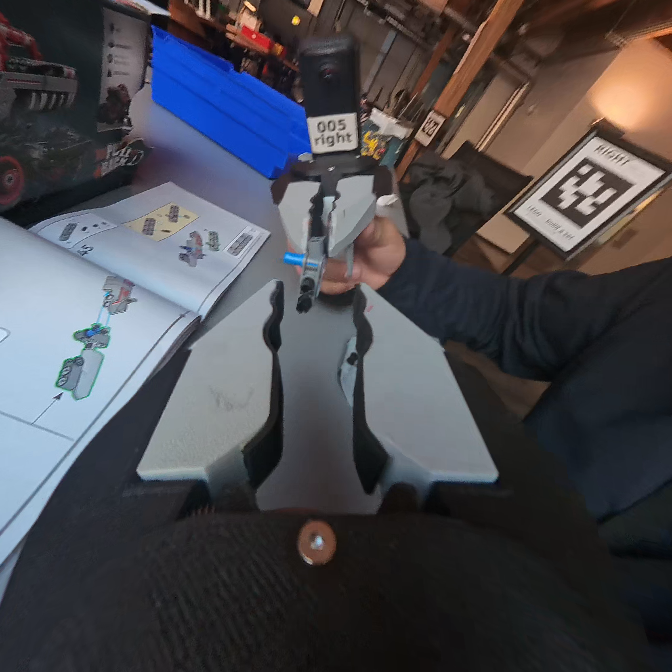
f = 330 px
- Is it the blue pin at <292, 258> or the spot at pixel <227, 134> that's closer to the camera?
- The blue pin at <292, 258>.
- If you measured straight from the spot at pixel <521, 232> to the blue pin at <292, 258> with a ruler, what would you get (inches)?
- 213.9 inches.
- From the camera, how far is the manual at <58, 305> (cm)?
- 16.1 centimetres.
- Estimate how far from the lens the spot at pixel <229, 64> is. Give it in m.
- 0.619 metres.
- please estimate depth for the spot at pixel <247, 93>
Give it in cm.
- 46.3 centimetres.
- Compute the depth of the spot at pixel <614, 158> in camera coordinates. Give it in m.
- 0.896 metres.
